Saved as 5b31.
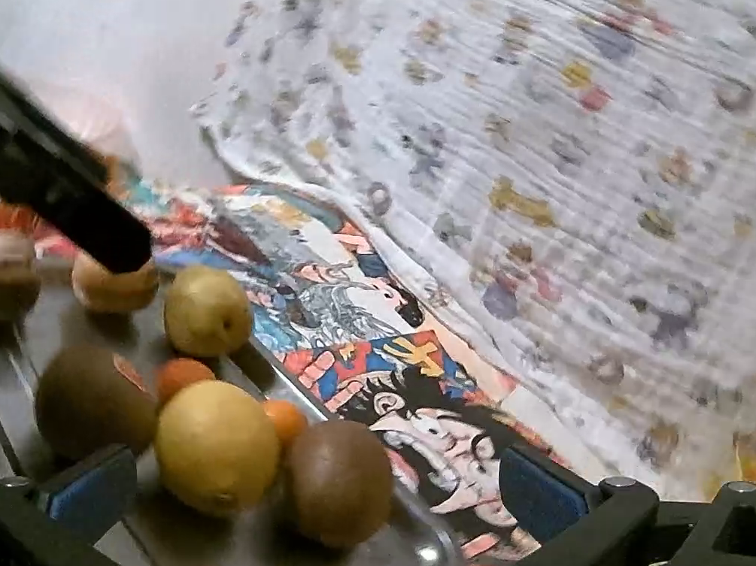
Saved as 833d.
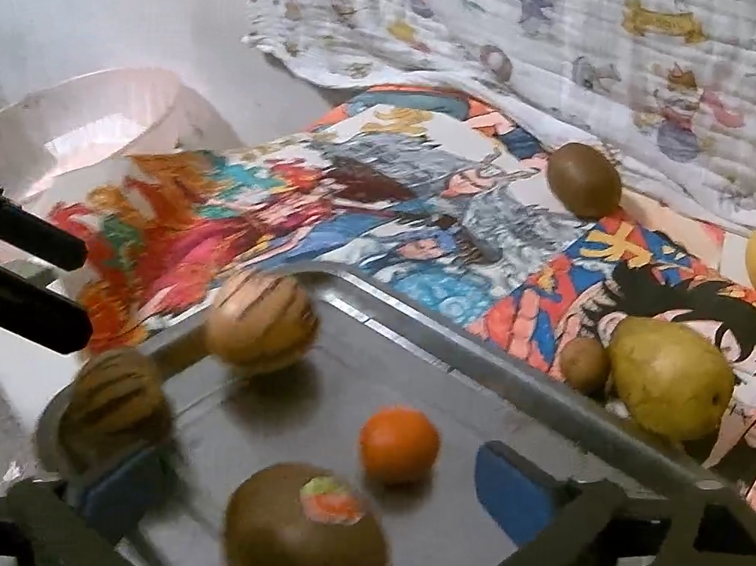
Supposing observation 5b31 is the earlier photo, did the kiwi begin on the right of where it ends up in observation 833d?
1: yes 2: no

2

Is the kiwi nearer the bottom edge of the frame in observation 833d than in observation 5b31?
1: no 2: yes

1

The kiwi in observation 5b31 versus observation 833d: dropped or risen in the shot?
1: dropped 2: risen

1

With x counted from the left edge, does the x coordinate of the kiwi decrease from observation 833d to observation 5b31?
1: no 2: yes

2

